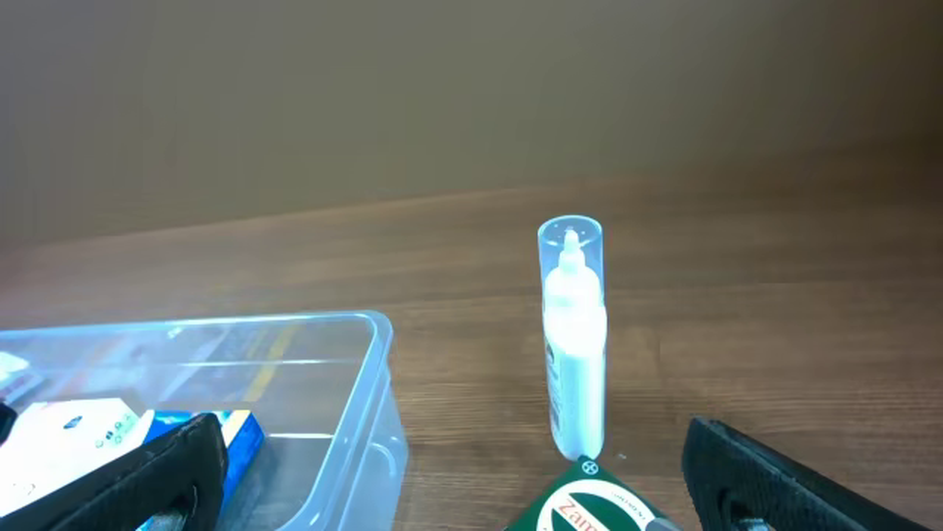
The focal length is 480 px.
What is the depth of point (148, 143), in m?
0.613
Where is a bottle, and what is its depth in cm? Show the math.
Pixel: (570, 233)
Edges: (546, 339), (606, 335)
Apparent size = √((606 - 546)² + (339 - 335)²) = 60 px
Physical size ≈ 2.8 cm
Distance = focal length · physical size / apparent size = 480 · 2.8 / 60 = 22.4 cm
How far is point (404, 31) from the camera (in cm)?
51.6
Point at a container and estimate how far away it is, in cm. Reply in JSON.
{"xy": [296, 368], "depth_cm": 29.3}
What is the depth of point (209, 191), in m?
0.644
